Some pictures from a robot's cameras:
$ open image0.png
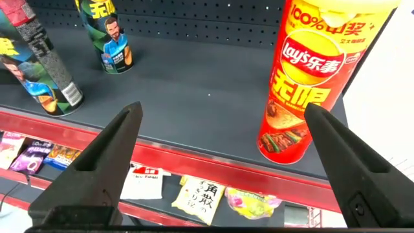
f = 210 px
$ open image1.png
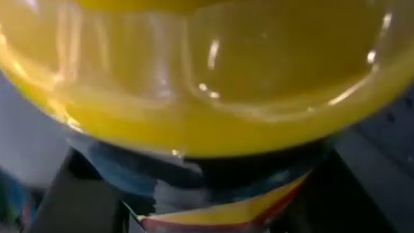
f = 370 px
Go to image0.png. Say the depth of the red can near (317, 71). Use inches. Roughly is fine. roughly 6 in
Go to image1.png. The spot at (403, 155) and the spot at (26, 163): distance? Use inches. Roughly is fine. roughly 11 in
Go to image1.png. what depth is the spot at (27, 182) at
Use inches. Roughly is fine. roughly 11 in
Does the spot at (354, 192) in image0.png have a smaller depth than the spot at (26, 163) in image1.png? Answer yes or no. yes
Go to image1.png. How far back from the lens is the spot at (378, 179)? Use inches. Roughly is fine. roughly 11 in
